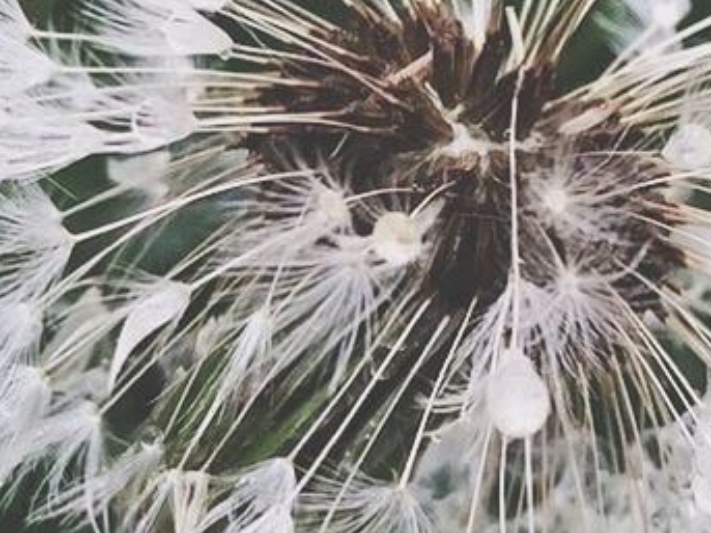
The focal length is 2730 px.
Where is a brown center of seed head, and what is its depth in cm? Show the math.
Position in the image: (463, 158)
Edges: (289, 67), (678, 262)
Size in pixels = √((678 − 289)² + (262 − 67)²) = 435 px
Physical size ≈ 1.5 cm
Distance from the camera = focal length × physical size ÷ size in pixels = 2730 × 1.5 ÷ 435 = 9.4 cm
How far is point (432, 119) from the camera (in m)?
0.09
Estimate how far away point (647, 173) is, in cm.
9.2
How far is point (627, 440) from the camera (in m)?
0.10
